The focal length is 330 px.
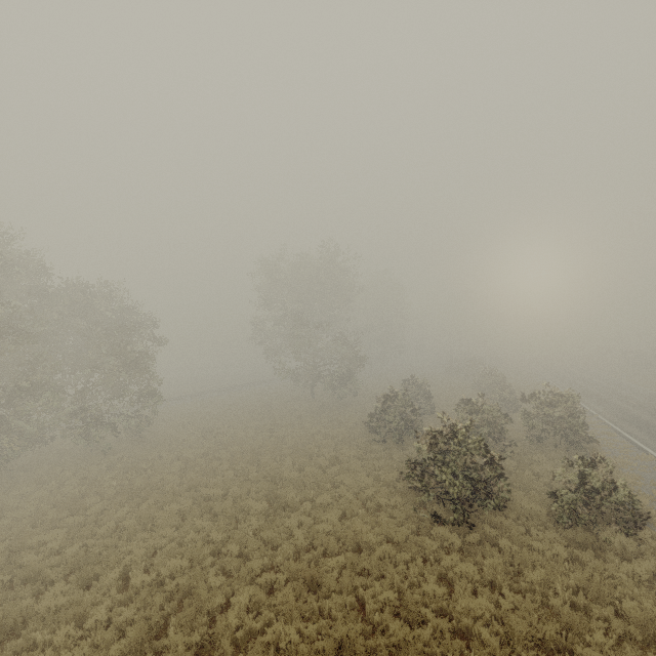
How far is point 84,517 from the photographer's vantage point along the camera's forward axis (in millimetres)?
14242

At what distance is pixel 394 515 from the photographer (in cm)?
1254

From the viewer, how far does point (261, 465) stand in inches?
727

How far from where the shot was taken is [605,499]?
10930 millimetres

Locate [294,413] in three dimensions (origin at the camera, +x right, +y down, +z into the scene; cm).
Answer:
(-318, 816, 3128)

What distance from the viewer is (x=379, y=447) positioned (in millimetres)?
19828

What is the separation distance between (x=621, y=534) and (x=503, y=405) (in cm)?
1949

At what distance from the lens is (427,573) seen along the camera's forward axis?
31.6ft

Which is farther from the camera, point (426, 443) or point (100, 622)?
point (426, 443)

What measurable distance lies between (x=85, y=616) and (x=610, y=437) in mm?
26541

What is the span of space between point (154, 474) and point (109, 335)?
32.7 ft

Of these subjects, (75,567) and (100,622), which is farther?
(75,567)

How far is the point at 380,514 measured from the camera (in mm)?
12648

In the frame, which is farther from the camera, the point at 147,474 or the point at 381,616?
the point at 147,474

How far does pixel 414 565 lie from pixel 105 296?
23542mm

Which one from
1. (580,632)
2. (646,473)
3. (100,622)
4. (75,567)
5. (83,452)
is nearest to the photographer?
(580,632)

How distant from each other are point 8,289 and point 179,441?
14054 millimetres

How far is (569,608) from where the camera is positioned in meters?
7.88

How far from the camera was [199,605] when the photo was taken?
8227 mm

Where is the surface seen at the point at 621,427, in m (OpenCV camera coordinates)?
(19.14, 6.51, 21.38)

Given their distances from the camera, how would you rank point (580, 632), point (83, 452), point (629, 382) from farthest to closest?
point (629, 382), point (83, 452), point (580, 632)

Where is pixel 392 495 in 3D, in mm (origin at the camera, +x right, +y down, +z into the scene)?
(2766, 7237, 14164)
